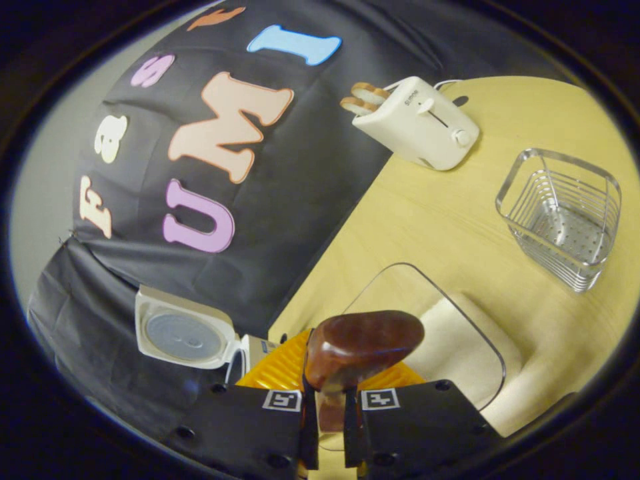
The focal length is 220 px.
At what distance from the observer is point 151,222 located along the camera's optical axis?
0.606 m

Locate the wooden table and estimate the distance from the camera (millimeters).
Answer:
(436,219), 313 millimeters

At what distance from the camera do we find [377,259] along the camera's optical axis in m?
0.407

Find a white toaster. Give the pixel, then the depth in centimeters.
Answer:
(414, 123), 23.9 centimeters

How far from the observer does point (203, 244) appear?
68.5cm

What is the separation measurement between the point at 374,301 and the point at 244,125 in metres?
0.621

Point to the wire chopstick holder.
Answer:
(561, 217)

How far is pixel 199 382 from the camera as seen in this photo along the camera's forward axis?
0.680 meters

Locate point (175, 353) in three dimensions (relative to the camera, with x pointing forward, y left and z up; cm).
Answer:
(37.3, 37.4, -32.0)

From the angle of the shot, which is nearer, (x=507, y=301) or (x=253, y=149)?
(x=507, y=301)

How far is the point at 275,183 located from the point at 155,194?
445mm

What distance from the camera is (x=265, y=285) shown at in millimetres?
794

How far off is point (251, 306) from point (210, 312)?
1.689ft

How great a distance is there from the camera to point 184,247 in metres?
0.676

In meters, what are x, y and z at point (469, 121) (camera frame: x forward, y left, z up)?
(0.226, -0.233, 0.219)

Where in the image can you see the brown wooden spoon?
(363, 344)

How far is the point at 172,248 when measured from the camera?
26.20 inches

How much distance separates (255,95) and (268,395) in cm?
71.8

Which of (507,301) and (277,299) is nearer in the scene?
(507,301)

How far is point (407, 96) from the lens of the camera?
0.219m

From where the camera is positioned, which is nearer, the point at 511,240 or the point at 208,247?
the point at 511,240
